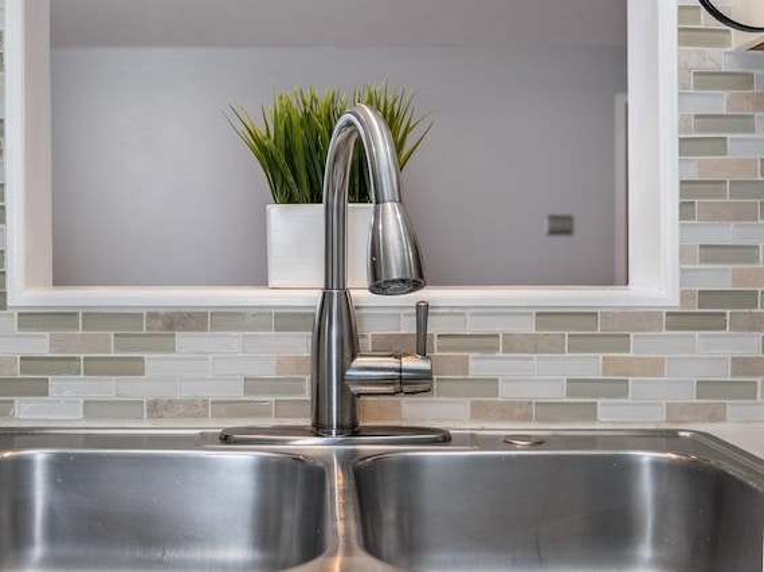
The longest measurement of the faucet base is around 0.3m.
